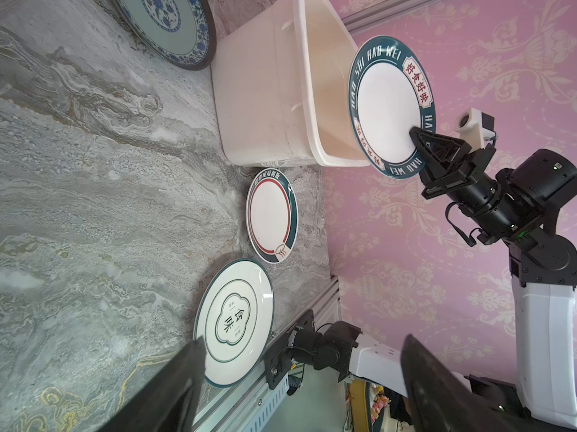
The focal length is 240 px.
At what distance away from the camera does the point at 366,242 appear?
76.8 centimetres

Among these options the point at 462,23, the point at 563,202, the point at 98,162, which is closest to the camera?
the point at 98,162

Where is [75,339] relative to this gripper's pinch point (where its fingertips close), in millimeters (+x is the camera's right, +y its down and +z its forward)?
(-205, 60, 150)

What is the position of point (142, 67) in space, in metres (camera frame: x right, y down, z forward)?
(-0.177, -0.169, 0.305)

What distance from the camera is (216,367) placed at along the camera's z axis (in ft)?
1.213

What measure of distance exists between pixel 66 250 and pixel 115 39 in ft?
0.719

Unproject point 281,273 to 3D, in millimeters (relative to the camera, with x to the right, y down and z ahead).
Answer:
(-14, 119, 543)

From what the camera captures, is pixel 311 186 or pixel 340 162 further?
pixel 311 186

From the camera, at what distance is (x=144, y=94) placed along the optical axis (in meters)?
0.305

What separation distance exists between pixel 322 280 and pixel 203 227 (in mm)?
449

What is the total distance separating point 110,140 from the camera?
274 mm

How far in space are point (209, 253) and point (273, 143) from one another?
184 millimetres

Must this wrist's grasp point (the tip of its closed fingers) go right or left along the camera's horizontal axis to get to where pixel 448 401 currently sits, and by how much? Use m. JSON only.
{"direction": "right", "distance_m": 0.038}

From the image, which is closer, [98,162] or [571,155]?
[98,162]

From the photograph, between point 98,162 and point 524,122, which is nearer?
point 98,162

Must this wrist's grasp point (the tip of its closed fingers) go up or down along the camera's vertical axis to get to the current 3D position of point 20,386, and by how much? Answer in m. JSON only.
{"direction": "down", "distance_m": 0.081}

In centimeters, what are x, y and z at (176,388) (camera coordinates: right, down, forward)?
(-3.4, 4.9, 7.7)

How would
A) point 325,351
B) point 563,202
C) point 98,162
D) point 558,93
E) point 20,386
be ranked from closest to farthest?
point 20,386 → point 98,162 → point 563,202 → point 325,351 → point 558,93

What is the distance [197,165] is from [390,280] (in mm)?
643

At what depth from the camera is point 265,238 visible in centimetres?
49.3

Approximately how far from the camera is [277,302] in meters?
0.528

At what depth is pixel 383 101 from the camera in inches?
13.29

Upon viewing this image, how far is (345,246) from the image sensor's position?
0.806m

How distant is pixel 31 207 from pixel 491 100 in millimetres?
846

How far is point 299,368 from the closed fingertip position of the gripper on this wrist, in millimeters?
554

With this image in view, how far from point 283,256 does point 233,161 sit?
217mm

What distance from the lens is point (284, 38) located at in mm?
299
